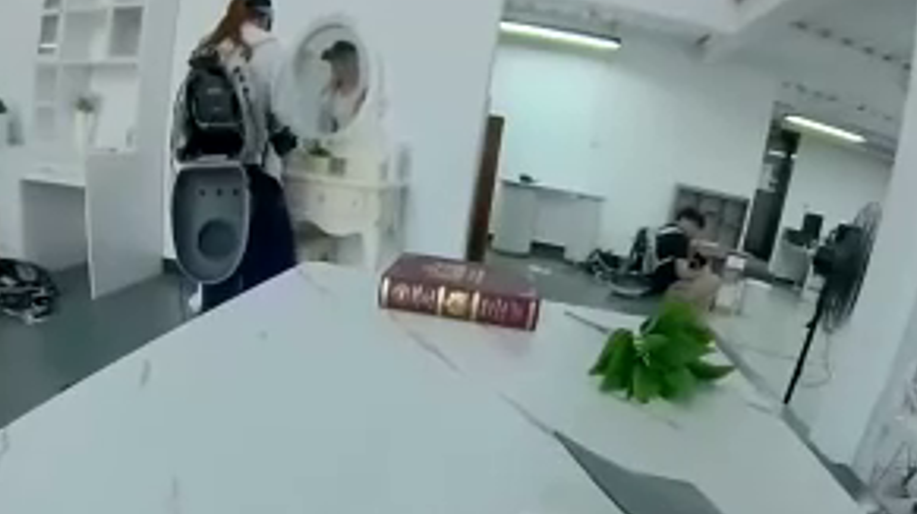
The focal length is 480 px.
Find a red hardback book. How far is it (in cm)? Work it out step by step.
Position in the image: (452, 288)
Opposite edges: (383, 278), (536, 302)
Span in the image = sqrt((536 - 383)^2 + (302 - 278)^2) = 155 px
Physical span: about 21.6 cm
Distance from the camera = focal length * physical span / span in the image = 480 * 21.6 / 155 = 66.9 cm
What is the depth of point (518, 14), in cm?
450.6
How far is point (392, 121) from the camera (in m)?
2.43
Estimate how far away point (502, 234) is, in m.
5.09
